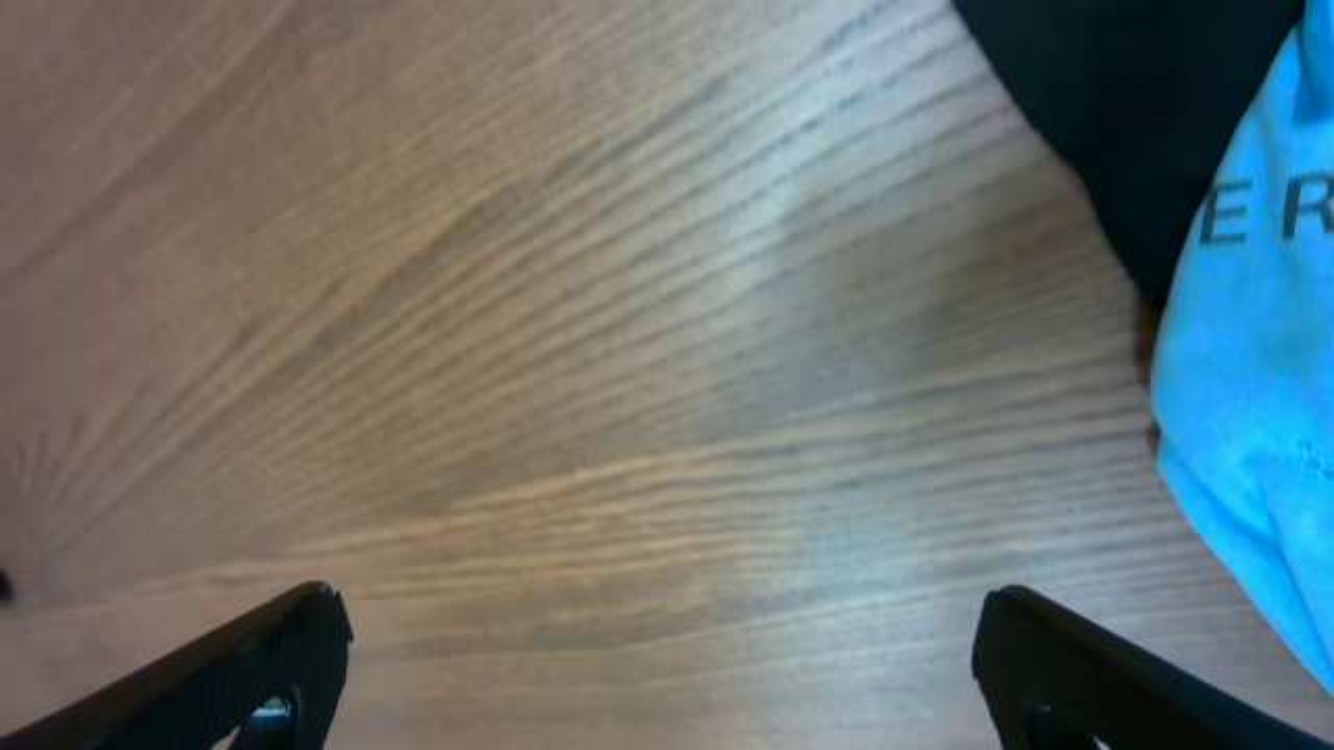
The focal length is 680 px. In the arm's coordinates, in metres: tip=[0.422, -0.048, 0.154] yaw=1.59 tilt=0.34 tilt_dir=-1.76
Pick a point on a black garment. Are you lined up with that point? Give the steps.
Black garment: pixel (1132, 73)
Where the gripper would land: (813, 319)
Gap right in the picture ≈ 0.077 m
Gap up in the picture ≈ 0.078 m
Picture right, in the arm's axes = (cos(yaw), sin(yaw)) = (cos(1.59), sin(1.59)) = (-0.019, 1.000)
Picture up, in the arm's axes = (-sin(yaw), cos(yaw)) = (-1.000, -0.019)
Move = gap right × picture right + gap up × picture up = 0.077 × (-0.019, 1.000) + 0.078 × (-1.000, -0.019) = (-0.079, 0.076) m
Goal = tip + move = (0.422, -0.048) + (-0.079, 0.076) = (0.343, 0.028) m
Length of the move = √((-0.079)² + 0.076²) = 0.110 m
Lined up (within 0.02 m)? 0.110 ≥ 0.02, so no
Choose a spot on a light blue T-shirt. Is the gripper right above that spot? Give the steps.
Light blue T-shirt: pixel (1243, 357)
Where the gripper would land: (813, 319)
Gap right in the picture ≈ 0.115 m
Gap up in the picture ≈ 0.008 m, after correcting for the viewing angle (in raw pixels, the point is below the landing spot)
Picture right, in the arm's axes = (cos(yaw), sin(yaw)) = (cos(1.59), sin(1.59)) = (-0.019, 1.000)
Picture up, in the arm's axes = (-sin(yaw), cos(yaw)) = (-1.000, -0.019)
Move = gap right × picture right + gap up × picture up = 0.115 × (-0.019, 1.000) + 0.008 × (-1.000, -0.019) = (-0.010, 0.115) m
Goal = tip + move = (0.422, -0.048) + (-0.010, 0.115) = (0.412, 0.067) m
Length of the move = √((-0.010)² + 0.115²) = 0.115 m
Lined up (within 0.02 m)? 0.115 ≥ 0.02, so no
